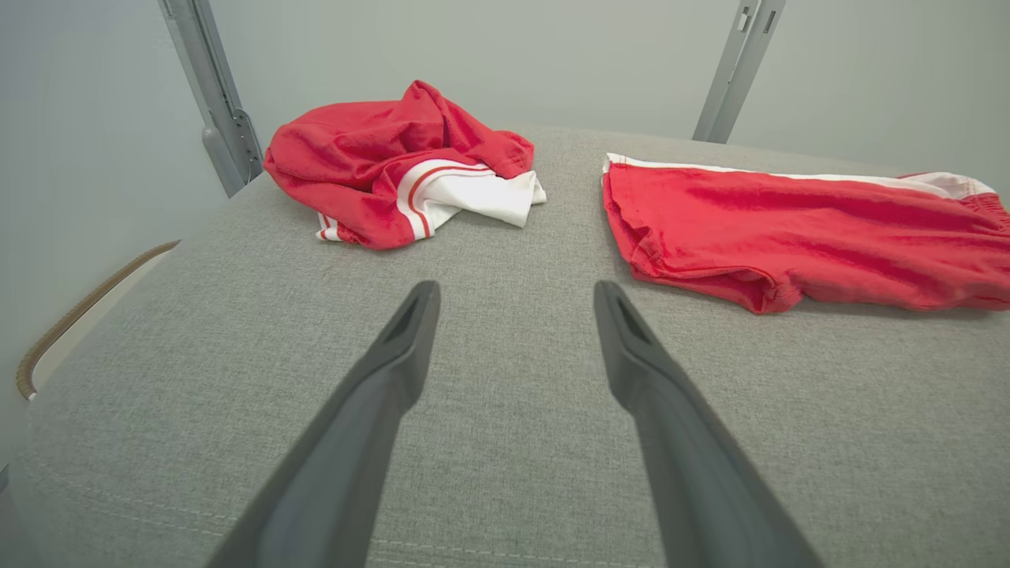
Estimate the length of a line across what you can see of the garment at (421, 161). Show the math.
True size ≈ 23.9 cm
Endpoints: (279, 185), (531, 143)
Size in the image = sqrt((531 - 279)^2 + (185 - 143)^2) = 255 px
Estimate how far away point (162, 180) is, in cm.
62.2
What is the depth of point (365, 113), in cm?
37.2
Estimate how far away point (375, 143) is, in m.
0.291
